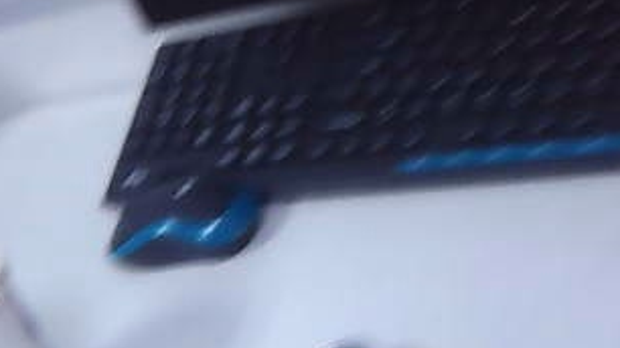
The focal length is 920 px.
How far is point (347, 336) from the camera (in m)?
0.43
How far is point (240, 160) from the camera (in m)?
0.55
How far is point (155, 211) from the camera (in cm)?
51.9
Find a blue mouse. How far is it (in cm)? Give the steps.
Position in the image: (193, 219)
Endpoints: (115, 230), (260, 211)
Apparent size = √((260 − 115)² + (230 − 211)²) = 146 px
Real size ≈ 8.7 cm
Distance = focal length × real size / apparent size = 920 × 8.7 / 146 = 54.8 cm
